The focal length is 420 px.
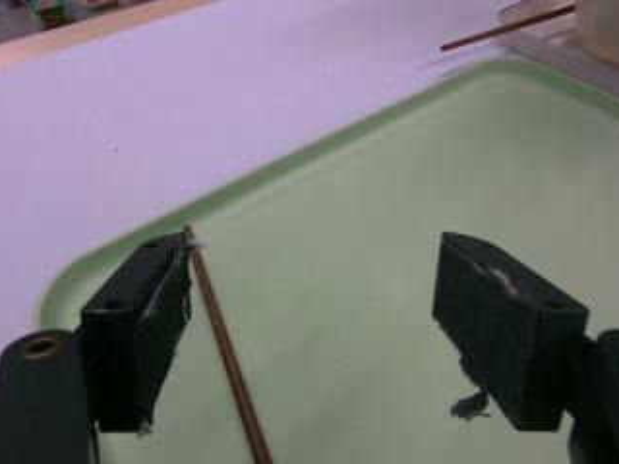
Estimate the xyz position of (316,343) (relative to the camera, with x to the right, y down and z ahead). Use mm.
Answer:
(3, 49, 187)

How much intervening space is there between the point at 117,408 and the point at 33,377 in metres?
0.017

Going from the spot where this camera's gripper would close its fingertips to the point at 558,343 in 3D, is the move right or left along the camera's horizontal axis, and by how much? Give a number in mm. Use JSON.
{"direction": "right", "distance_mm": 38}

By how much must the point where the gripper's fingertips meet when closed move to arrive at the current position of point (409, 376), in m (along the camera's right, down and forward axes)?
(0.040, 0.055, 0.067)

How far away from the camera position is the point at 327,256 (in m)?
0.218

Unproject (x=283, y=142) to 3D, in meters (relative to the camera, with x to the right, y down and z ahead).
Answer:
(-0.018, -0.061, 0.281)

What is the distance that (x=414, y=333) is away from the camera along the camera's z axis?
193mm

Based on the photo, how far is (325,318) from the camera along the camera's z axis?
0.640 feet

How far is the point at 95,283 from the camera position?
0.651 feet

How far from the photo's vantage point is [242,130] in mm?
286

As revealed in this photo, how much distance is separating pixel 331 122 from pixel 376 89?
0.056 m

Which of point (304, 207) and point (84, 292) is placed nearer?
point (84, 292)

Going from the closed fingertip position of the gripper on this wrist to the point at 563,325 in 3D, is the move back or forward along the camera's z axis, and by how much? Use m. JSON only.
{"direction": "back", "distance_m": 0.043}

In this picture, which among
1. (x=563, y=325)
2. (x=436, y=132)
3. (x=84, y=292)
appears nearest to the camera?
(x=563, y=325)

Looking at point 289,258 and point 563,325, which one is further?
point 289,258

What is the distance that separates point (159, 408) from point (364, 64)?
30.0 cm

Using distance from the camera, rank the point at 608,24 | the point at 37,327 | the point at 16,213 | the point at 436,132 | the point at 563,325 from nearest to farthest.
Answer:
the point at 563,325
the point at 37,327
the point at 16,213
the point at 436,132
the point at 608,24

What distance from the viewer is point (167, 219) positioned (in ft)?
0.715

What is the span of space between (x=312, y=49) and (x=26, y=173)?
0.247 m

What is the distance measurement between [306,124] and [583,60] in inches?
8.69

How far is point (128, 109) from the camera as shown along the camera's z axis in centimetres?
29.7

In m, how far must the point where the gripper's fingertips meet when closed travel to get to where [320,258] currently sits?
0.104

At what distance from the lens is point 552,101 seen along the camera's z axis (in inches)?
12.58

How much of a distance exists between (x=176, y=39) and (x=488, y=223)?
1.001 ft

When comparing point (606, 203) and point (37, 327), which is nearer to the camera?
point (37, 327)

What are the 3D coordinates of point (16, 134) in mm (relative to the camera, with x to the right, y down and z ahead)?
(-203, -68, 273)

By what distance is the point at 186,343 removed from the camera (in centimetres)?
18.3
